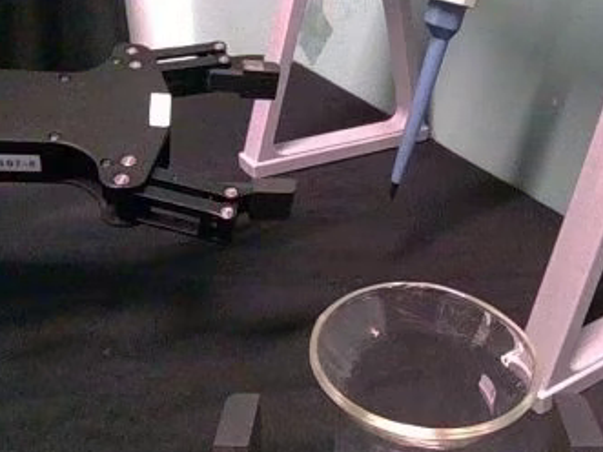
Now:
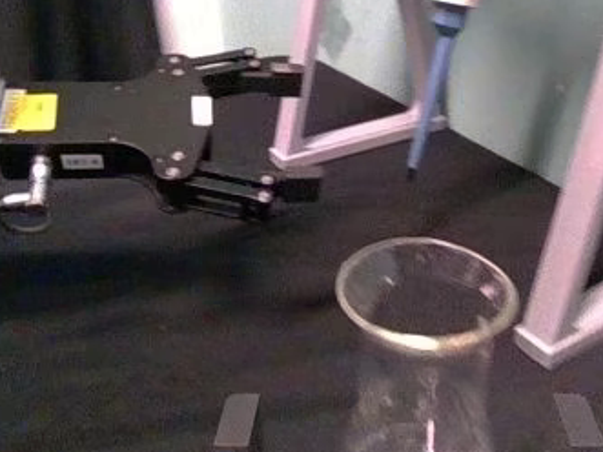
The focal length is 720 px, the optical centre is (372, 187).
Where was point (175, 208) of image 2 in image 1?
[124, 221]
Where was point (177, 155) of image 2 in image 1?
[128, 160]
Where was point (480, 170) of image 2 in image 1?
[466, 187]
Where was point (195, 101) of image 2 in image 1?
[154, 98]
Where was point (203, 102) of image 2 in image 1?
[162, 101]
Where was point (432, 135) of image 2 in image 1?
[417, 147]
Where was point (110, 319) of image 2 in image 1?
[47, 341]
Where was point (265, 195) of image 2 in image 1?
[228, 211]
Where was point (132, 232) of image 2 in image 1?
[80, 240]
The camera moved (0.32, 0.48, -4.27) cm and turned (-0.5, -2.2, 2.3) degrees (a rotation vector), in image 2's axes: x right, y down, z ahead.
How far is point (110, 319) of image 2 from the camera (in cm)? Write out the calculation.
Same point in image 1: (47, 341)
Lens distortion: small
Without the rotation = (47, 341) rotated by (0.5, 2.2, -2.3) degrees = (86, 344)
Parallax in y = 344 - 319 = 25 px
Pixels from centre = 344 - 187 = 157 px
Depth = (focal length * move down - pixels from centre * move ahead) / parallax = (720 * 0.48 - 157 * (-4.27)) / 25 = (345.6 - (-670.39)) / 25 = 1015.99 / 25 = 40.6 cm
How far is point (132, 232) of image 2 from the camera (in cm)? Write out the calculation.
Same point in image 1: (80, 240)
Lens distortion: small
Without the rotation = (80, 240) rotated by (0.5, 2.2, -2.3) degrees = (114, 244)
Parallax in x = 114 - 132 = -18 px
Pixels from centre = 114 - 372 = -258 px
Depth = (focal length * move right - pixels from centre * move ahead) / parallax = (720 * 0.32 - (-258) * (-4.27)) / (-18) = (230.4 - 1101.66) / (-18) = -871.26 / (-18) = 48.4 cm
